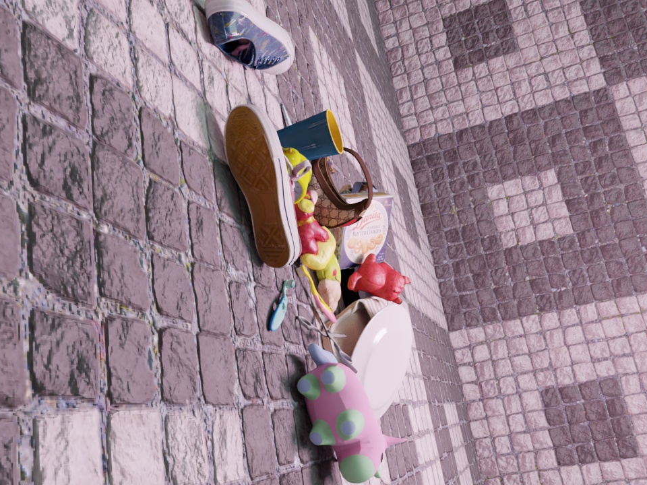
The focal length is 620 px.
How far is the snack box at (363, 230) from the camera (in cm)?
124.4
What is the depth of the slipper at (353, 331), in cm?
119.5
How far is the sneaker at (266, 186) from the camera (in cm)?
90.0
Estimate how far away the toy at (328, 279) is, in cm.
114.4
